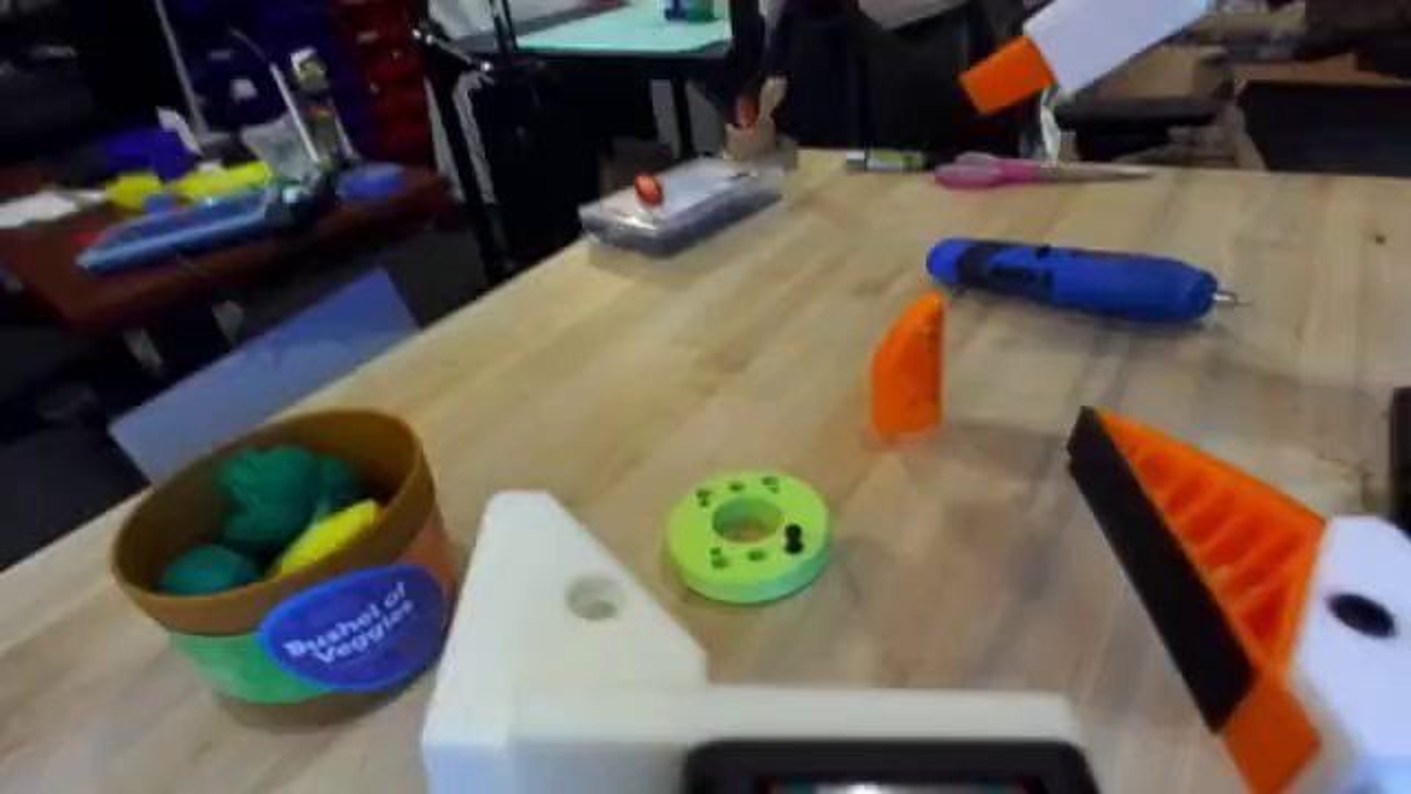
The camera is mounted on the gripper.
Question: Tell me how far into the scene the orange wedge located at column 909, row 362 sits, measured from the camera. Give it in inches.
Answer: Approximately 18.9 in.

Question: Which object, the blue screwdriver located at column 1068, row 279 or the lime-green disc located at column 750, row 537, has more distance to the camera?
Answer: The blue screwdriver lies farther out.

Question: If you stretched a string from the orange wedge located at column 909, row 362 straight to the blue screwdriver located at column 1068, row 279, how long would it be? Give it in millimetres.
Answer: Estimated: 189 mm.

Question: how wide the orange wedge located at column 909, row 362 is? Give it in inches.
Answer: 1.7 in or so.

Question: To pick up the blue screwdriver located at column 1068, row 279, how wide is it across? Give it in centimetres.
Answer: Roughly 4.4 cm.

